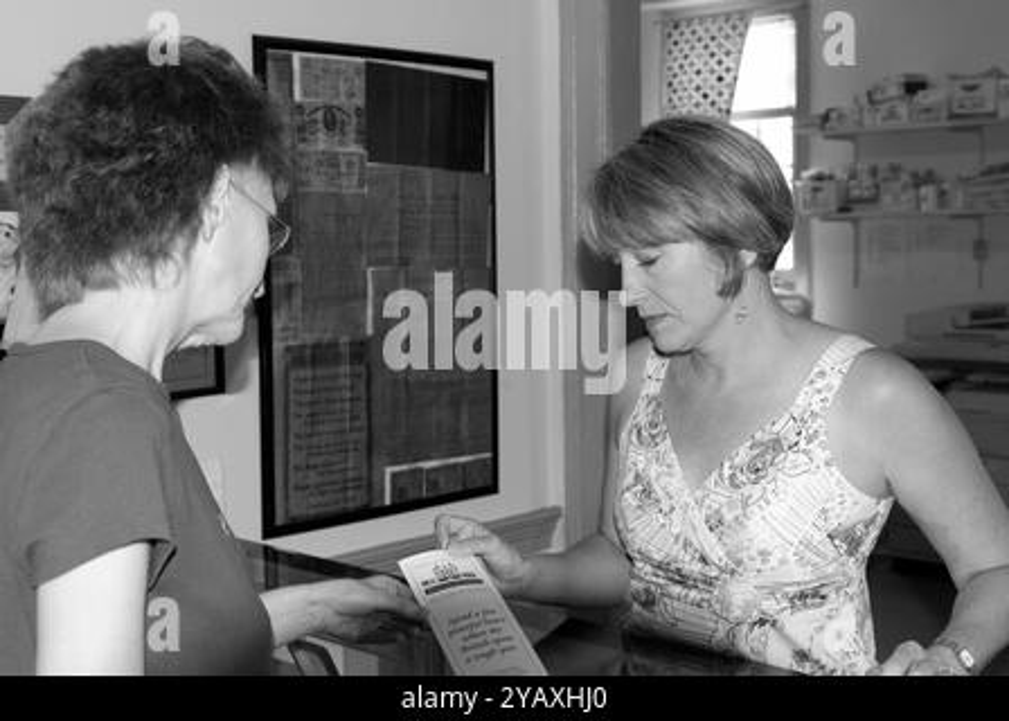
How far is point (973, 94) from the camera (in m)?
5.195
